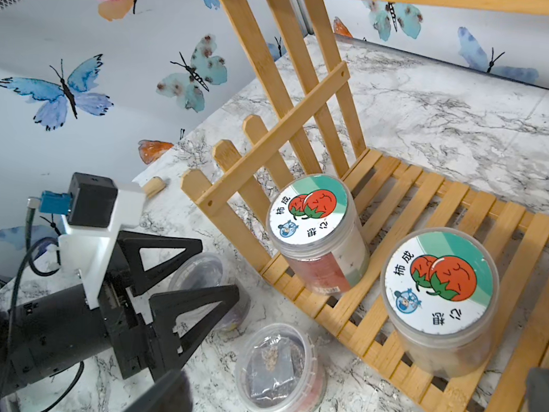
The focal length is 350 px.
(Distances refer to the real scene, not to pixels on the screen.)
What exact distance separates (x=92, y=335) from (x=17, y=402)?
0.267 m

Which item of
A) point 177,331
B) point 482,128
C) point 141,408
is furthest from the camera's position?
point 482,128

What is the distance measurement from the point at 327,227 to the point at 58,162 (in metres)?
0.559

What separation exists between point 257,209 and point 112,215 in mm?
137

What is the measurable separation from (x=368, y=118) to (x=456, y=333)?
15.00 inches

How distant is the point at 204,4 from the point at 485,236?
0.639 metres

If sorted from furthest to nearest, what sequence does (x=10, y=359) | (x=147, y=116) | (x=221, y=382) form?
(x=147, y=116) > (x=221, y=382) > (x=10, y=359)

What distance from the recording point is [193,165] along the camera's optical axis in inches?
25.12

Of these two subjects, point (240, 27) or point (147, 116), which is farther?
point (147, 116)

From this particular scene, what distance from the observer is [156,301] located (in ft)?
0.986

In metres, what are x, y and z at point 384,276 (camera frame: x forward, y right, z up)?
(0.254, 0.084, -0.049)

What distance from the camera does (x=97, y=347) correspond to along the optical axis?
0.310 metres

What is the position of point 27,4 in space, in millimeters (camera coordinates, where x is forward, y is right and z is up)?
(583, -342, 270)

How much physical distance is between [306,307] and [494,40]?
0.446m

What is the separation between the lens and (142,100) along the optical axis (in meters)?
0.715

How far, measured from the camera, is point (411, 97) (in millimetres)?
515

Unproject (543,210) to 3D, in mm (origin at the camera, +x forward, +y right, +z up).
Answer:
(326, 290, -6)

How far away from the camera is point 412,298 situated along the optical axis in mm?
235

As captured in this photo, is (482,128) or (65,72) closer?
(482,128)

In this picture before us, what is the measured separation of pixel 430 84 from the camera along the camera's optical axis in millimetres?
515

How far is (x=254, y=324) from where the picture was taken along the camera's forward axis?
409mm

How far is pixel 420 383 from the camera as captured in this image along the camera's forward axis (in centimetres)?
27.8

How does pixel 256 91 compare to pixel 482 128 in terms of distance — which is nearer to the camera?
pixel 482 128
